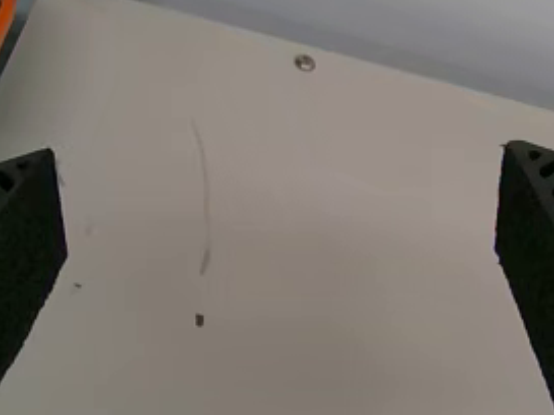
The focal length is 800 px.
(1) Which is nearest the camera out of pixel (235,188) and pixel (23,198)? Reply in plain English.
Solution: That's pixel (23,198).
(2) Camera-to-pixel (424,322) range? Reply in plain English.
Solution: Around 43.9 centimeters.
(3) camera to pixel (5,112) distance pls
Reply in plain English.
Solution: Estimated at 45.4 centimeters.
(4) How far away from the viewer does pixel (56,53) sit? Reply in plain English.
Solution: That's 49.0 centimeters.
